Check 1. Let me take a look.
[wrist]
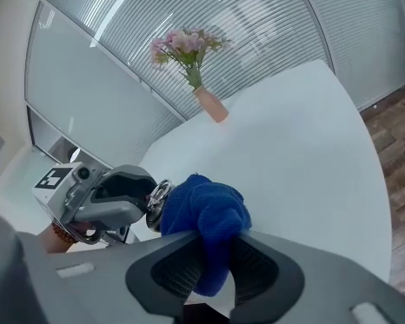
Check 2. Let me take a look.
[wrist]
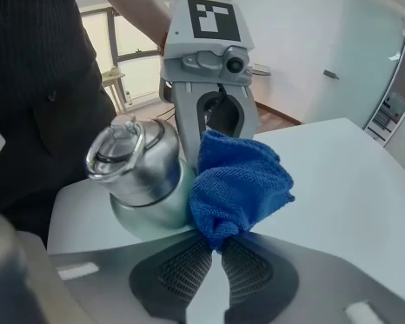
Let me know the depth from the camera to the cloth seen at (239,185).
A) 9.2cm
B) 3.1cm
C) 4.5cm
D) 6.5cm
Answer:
A
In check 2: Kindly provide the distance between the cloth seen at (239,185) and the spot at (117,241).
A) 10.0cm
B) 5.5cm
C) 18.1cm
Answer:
C
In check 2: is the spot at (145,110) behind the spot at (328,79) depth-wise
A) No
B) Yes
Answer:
B
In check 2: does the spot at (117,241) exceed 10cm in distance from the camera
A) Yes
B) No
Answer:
A
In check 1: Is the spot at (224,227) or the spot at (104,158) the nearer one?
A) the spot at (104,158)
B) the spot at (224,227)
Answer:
B
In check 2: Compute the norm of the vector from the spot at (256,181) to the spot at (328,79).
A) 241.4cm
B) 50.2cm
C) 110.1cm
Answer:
A
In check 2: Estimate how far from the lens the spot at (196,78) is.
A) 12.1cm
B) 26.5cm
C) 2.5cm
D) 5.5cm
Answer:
A
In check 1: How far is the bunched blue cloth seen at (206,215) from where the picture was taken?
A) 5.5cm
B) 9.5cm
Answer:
B
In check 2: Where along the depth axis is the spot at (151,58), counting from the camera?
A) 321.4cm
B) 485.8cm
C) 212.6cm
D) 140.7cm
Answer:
C
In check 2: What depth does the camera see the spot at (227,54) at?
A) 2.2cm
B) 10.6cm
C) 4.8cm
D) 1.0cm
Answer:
B
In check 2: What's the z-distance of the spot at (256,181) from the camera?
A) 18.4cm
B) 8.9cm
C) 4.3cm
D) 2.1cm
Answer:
B
